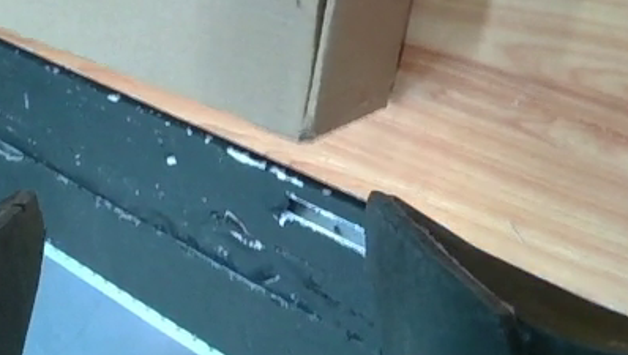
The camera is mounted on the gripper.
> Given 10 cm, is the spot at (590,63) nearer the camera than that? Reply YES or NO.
NO.
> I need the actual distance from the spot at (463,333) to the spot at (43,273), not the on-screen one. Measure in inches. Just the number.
15.0
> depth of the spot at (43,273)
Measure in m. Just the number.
0.421
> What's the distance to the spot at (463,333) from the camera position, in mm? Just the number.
95
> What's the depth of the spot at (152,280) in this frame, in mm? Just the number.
361
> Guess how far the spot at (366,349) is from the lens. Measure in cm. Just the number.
30.7
